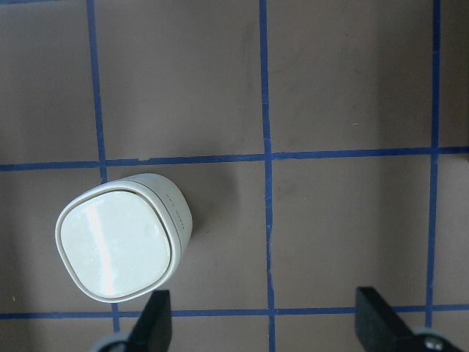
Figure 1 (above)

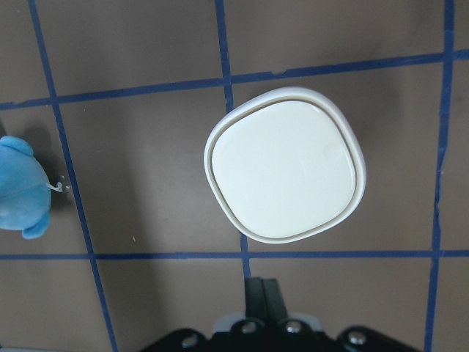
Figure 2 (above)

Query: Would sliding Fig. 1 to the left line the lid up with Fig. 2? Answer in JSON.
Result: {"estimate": "no"}
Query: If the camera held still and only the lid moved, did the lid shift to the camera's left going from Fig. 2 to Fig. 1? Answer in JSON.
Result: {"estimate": "yes"}
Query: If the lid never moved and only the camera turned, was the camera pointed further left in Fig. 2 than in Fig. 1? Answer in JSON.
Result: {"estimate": "yes"}
